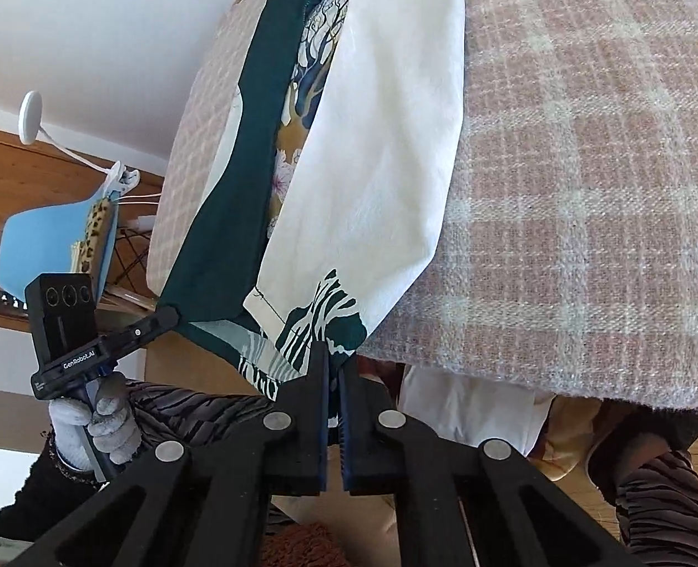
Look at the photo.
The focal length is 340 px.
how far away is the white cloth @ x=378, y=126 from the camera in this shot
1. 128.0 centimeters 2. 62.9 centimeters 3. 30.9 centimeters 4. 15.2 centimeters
4
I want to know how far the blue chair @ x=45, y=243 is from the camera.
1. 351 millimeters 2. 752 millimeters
2
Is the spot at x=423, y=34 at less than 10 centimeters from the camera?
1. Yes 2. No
2
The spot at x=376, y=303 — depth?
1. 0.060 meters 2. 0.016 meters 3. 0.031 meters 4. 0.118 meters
4
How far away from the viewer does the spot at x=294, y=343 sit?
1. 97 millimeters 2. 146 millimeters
2
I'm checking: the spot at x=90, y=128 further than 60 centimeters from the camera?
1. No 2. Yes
2
